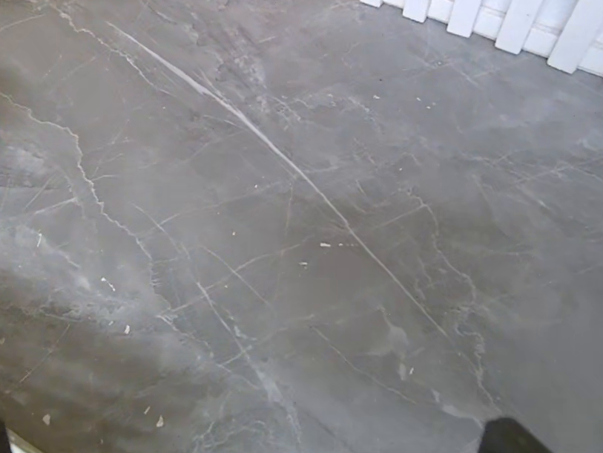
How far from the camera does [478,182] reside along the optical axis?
0.34 m

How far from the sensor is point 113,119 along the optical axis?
0.36 m

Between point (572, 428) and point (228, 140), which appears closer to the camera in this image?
point (572, 428)

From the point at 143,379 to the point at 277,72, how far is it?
22.5 centimetres

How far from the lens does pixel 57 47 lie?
39.3cm

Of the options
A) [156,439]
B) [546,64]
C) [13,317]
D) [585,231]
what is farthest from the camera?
[546,64]

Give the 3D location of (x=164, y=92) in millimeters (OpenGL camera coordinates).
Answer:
(-108, 98, -372)

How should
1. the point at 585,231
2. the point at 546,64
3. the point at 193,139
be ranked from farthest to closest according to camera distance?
the point at 546,64 > the point at 193,139 > the point at 585,231

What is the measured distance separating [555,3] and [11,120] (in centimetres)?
40.0

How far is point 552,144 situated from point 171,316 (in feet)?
0.88

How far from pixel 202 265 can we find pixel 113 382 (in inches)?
3.17

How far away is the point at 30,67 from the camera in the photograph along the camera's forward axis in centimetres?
38.5

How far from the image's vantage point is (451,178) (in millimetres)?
342

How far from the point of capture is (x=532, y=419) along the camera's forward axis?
0.28 m

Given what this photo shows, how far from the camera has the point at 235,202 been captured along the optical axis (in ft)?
1.09

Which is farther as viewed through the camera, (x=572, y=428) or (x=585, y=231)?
(x=585, y=231)

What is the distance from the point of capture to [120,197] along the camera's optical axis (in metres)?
0.34

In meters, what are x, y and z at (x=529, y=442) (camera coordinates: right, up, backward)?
(0.038, -0.034, -0.097)

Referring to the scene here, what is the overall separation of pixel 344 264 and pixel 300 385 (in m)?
0.07

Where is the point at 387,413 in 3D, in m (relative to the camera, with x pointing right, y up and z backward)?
(0.042, -0.088, -0.285)

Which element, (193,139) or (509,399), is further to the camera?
(193,139)

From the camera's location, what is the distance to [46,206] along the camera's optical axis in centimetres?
33.2

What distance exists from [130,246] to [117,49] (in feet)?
0.57
